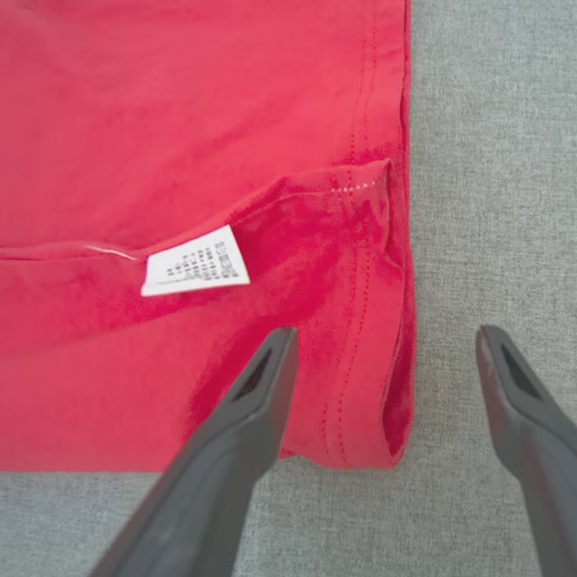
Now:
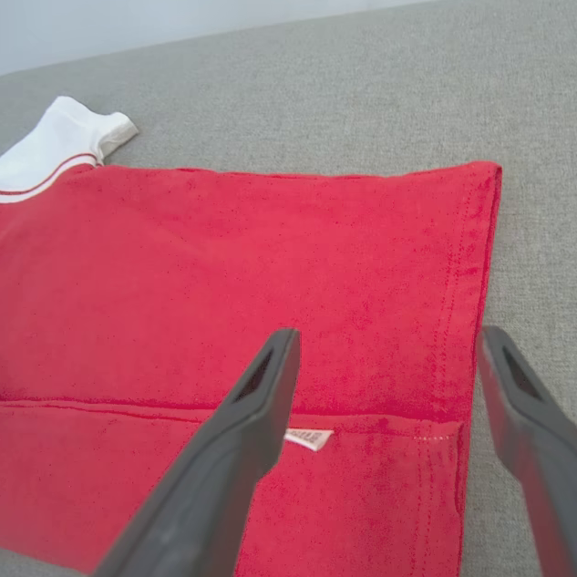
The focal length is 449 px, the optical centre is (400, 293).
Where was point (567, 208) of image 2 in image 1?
[541, 259]
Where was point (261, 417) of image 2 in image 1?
on the gripper
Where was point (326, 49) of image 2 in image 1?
out of view
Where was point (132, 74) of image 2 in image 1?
out of view
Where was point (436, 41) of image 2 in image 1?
out of view
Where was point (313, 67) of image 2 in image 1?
out of view
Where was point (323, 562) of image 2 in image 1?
out of view
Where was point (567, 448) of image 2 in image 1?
on the gripper
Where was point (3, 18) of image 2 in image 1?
out of view
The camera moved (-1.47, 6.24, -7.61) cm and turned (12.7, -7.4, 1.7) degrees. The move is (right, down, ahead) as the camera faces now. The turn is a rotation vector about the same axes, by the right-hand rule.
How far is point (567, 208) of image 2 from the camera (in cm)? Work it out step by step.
Same point in image 1: (541, 259)
Lens distortion: small
Corrected for the turn = (541, 259) rotated by (-12.7, 7.4, -1.7) degrees = (610, 355)
Shift in y = 355 − 208 = 147 px
Pixels from centre = 355 − 293 = 62 px
Depth = (focal length × move down − pixels from centre × move ahead) ÷ shift = (449 × 6.24 − 62 × (-7.61)) ÷ 147 = (2801.76 − (-471.82)) ÷ 147 = 3273.58 ÷ 147 = 22.3 cm
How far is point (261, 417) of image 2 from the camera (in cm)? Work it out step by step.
Same point in image 1: it moves with the camera, so can't triangulate
Depth ≈ 7.9 cm
